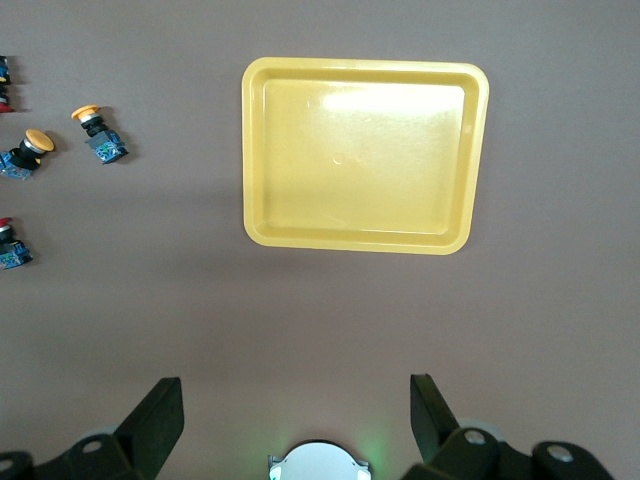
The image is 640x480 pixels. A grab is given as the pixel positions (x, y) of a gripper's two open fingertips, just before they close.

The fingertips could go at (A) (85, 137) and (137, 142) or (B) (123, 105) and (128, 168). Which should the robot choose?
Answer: A

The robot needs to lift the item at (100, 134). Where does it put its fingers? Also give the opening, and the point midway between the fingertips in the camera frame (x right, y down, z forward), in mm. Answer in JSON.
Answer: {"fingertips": [[100, 104], [104, 166]], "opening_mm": 90, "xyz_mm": [-328, -158, 573]}

